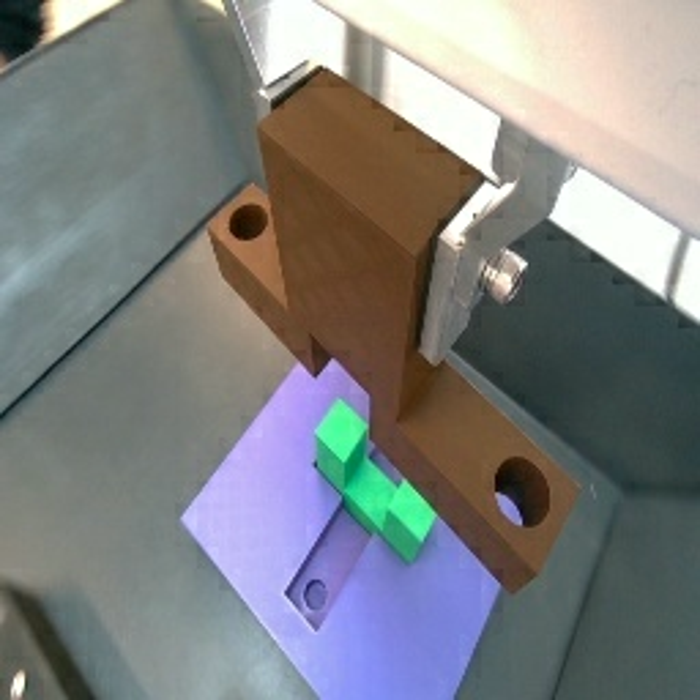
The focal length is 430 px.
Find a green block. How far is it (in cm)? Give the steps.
Pixel: (408, 520)
Edges: (386, 511), (427, 532)
Size in pixels = sqrt((427 - 386)^2 + (532 - 511)^2) = 46 px
Actual size: about 3.1 cm
Distance from the camera = focal length * actual size / size in pixels = 430 * 3.1 / 46 = 29.0 cm
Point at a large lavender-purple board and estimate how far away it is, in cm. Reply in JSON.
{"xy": [389, 627], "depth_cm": 32.3}
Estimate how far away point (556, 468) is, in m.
0.155
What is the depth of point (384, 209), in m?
0.111
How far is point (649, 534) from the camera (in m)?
0.374
